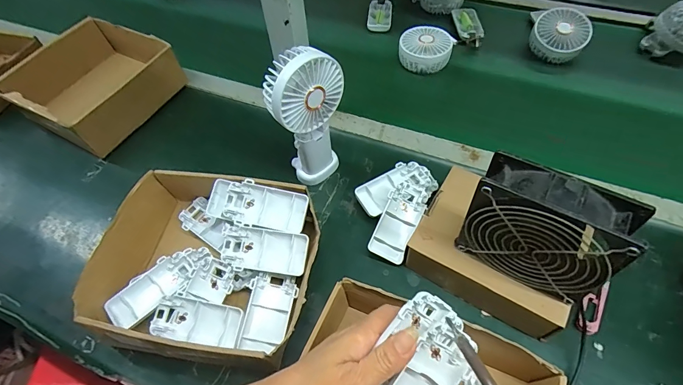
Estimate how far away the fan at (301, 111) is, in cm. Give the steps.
Opposite edges: (309, 46), (300, 181)
Actual size ≈ 16.5 cm
Size in pixels = √((309 - 300)² + (181 - 46)²) = 135 px
Focal length ≈ 360 px
Distance from the camera = focal length × actual size / size in pixels = 360 × 16.5 / 135 = 44.0 cm
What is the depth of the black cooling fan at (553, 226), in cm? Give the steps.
Opposite edges: (474, 191), (643, 253)
Actual size ≈ 16.1 cm
Size in pixels = √((643 - 474)² + (253 - 191)²) = 180 px
Distance from the camera = focal length × actual size / size in pixels = 360 × 16.1 / 180 = 32.2 cm
